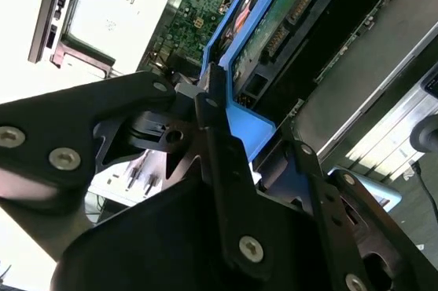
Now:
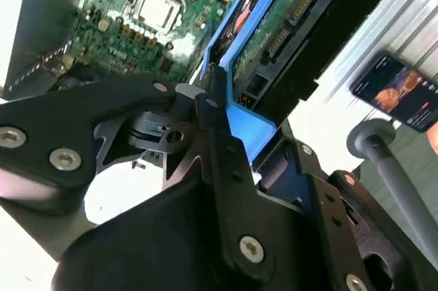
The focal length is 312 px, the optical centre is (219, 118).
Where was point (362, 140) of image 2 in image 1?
[427, 134]
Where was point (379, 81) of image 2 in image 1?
out of view
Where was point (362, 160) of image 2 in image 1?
[423, 153]
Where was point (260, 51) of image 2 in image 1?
moved
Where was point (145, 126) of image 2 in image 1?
moved
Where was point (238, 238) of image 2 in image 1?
on the gripper
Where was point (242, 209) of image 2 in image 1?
on the gripper
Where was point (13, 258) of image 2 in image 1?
on the gripper
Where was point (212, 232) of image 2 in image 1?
on the gripper
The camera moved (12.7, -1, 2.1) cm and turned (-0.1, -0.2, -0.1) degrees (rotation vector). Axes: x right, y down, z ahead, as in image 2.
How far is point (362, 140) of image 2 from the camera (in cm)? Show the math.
Same point in image 1: (427, 134)
Lens distortion: small
Without the rotation = (427, 134) rotated by (0.1, 0.2, 0.1) degrees = (429, 134)
Disparity in x = 429 − 362 = 67 px
Pixels from centre = 429 − 219 = 210 px
Depth = (focal length × move right − pixels from centre × move ahead) ÷ disparity = (312 × 12.7 − 210 × 2.1) ÷ 67 = (3962.4 − 441) ÷ 67 = 3521.4 ÷ 67 = 52.6 cm
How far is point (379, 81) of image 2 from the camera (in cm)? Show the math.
Same point in image 1: out of view, so can't triangulate
Depth by eye ≈ 46.0 cm
